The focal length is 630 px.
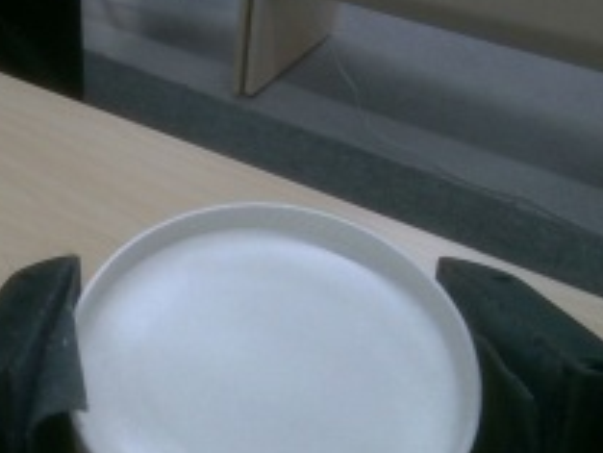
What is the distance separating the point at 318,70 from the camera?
2.043m

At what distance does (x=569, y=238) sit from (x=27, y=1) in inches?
50.77

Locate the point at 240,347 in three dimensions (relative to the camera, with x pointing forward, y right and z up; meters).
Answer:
(0.081, -0.008, -0.016)

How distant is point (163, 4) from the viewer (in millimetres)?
2349

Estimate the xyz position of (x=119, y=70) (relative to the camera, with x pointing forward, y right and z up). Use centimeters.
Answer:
(192.4, -57.1, 48.9)

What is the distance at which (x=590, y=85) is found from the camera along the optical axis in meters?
2.182

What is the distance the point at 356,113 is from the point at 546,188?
53.6 cm

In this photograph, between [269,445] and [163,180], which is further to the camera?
[163,180]

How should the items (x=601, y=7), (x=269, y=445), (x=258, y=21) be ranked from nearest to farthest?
(x=269, y=445) → (x=601, y=7) → (x=258, y=21)

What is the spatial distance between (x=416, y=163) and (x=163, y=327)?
1665 millimetres

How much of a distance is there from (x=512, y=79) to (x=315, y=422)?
2232 mm

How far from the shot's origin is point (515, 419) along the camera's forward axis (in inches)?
3.16

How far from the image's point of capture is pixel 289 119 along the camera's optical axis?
1805 mm

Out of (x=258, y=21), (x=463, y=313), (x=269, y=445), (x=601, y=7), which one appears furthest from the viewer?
(x=258, y=21)

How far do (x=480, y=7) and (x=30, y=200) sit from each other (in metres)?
1.388

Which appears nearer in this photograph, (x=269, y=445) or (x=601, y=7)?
(x=269, y=445)

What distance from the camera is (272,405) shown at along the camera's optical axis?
0.077m

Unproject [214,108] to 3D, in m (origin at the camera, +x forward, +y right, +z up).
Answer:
(1.809, -0.254, 0.340)

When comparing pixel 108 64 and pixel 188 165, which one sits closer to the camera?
pixel 188 165

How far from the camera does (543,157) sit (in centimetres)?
180.9

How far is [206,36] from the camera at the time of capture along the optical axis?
2165 mm

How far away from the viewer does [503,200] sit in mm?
1630
